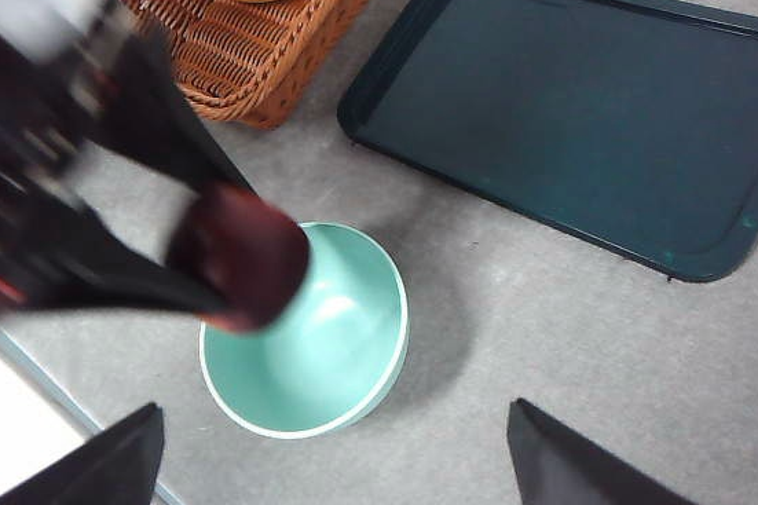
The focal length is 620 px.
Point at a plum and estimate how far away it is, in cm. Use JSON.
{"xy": [244, 258], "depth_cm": 23.9}
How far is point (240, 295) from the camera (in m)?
0.242
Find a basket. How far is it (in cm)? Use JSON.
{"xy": [255, 40], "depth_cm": 49.9}
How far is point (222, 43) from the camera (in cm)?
51.3
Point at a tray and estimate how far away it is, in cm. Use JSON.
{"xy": [560, 101], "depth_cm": 38.6}
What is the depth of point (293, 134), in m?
0.458
